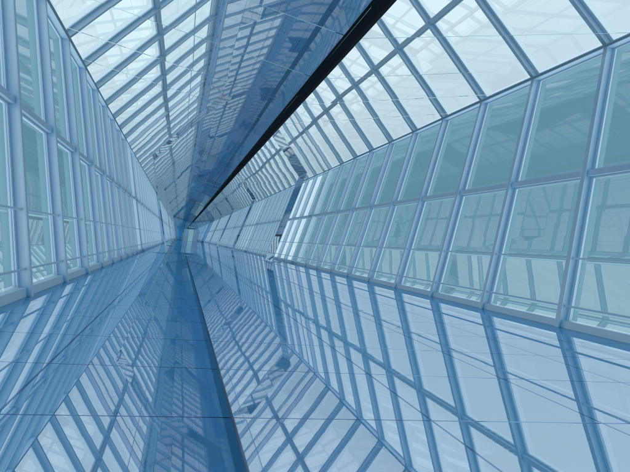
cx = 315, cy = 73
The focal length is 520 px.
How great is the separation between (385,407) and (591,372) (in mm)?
2424

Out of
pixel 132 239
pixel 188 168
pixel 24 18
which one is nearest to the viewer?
pixel 132 239

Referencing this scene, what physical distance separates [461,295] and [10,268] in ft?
86.7

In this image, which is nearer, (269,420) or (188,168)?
(269,420)

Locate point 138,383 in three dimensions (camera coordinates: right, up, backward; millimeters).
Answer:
(-968, -1697, -2850)

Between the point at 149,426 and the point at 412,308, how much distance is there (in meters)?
6.63

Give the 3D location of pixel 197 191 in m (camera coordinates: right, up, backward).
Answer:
(-8.09, -8.08, -35.75)

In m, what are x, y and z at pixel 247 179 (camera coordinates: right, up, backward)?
(-3.38, -5.31, -26.11)

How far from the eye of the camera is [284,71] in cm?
907

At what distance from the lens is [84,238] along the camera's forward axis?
32.0 feet

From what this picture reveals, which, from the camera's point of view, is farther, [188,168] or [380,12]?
[188,168]

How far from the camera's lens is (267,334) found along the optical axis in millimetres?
4727

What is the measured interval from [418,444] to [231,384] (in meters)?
1.18

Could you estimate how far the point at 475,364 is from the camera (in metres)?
4.17

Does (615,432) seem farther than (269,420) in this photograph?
Yes

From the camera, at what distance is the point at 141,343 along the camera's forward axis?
3.91 m

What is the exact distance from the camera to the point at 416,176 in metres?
35.9

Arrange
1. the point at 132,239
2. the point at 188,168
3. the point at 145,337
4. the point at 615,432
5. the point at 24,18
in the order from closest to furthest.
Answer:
the point at 615,432 < the point at 145,337 < the point at 132,239 < the point at 188,168 < the point at 24,18

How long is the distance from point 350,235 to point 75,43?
25.9 metres

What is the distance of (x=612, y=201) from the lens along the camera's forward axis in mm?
43973

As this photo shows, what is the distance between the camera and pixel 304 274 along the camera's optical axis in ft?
50.7

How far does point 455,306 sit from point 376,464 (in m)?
7.87

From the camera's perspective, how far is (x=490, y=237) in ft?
121
